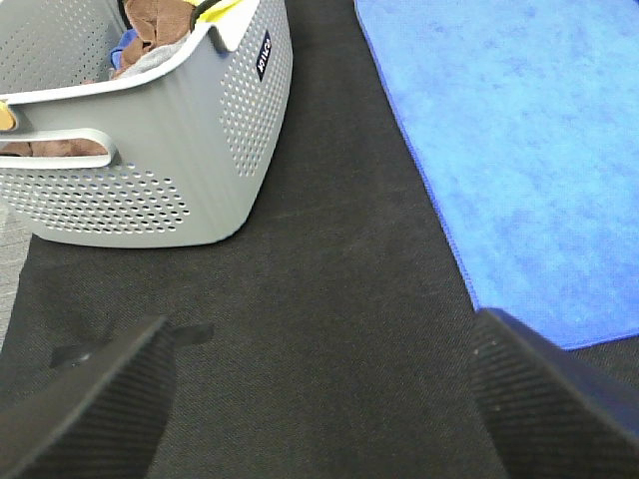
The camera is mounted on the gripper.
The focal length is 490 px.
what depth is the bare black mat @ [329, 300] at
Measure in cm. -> Along the camera's viewing axis, the bare black mat @ [329, 300] is 40.3 centimetres out.
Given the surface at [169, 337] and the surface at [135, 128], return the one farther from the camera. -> Of the surface at [169, 337] and the surface at [135, 128], the more distant from the viewpoint is the surface at [135, 128].
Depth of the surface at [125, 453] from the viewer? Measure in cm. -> The surface at [125, 453] sits 9.4 centimetres from the camera.
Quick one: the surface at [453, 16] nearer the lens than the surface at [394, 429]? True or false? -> False
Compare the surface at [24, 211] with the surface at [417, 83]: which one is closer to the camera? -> Between the surface at [24, 211] and the surface at [417, 83], the one more in the foreground is the surface at [24, 211].
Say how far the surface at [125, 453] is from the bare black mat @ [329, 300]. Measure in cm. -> The vector from the surface at [125, 453] to the bare black mat @ [329, 300] has a length of 31.4 centimetres.
